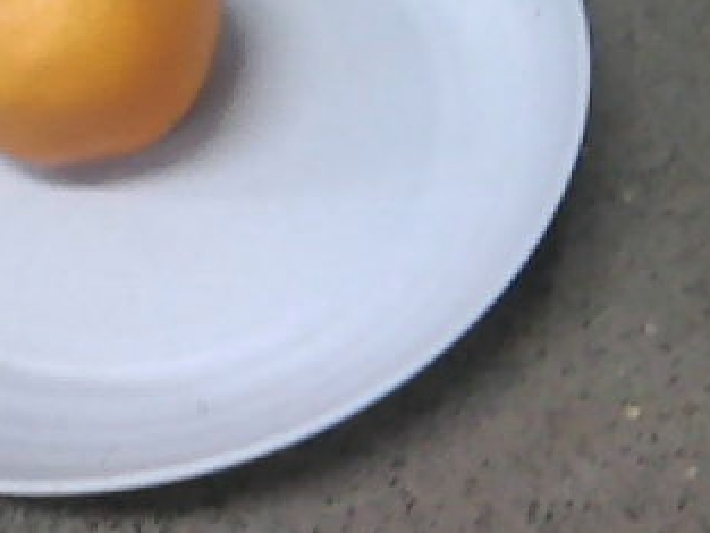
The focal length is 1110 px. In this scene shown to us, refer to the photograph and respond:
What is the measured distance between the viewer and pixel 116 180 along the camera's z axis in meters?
0.294

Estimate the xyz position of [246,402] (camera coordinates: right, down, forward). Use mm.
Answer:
(-24, 30, 248)

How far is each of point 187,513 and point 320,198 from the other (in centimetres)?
8.6

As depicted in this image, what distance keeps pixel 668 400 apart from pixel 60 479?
0.438 feet

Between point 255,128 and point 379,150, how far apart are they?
34mm

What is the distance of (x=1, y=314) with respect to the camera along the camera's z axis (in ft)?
0.899

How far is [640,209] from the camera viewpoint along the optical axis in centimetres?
27.9

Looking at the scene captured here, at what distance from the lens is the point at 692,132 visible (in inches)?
11.42

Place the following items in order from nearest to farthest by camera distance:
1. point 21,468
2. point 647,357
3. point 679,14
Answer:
point 21,468, point 647,357, point 679,14

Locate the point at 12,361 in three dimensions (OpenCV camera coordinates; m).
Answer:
(-0.080, 0.023, 0.267)

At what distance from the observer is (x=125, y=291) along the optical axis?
0.275 metres

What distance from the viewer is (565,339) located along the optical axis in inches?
10.33

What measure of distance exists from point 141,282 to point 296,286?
0.124ft

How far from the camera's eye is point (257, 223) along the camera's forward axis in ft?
0.924

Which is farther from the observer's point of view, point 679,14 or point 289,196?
point 679,14

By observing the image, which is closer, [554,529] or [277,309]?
[554,529]

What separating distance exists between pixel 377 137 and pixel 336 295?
0.048 metres

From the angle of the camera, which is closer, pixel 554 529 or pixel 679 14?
pixel 554 529

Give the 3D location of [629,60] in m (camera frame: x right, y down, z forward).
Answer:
(0.075, -0.056, 0.304)

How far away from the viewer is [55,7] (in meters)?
0.249

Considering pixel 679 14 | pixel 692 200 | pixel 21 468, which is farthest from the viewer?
pixel 679 14

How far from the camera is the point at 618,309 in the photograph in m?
0.265

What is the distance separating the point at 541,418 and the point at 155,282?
99 millimetres
